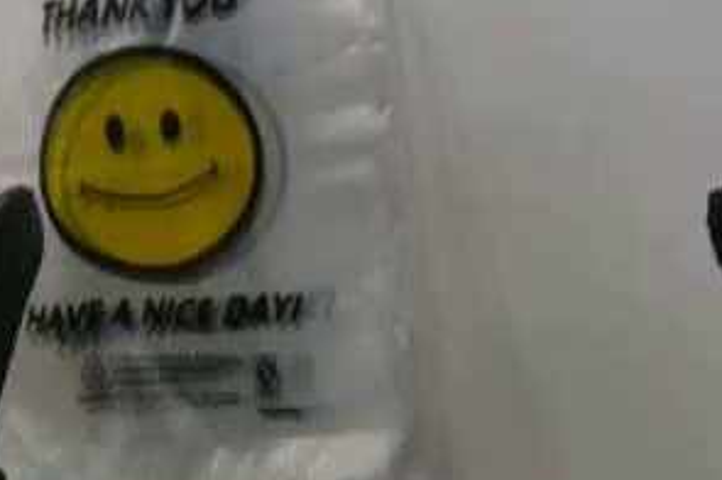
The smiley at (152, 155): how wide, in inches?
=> 6.2 inches.
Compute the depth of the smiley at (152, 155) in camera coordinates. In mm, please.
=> 535 millimetres.
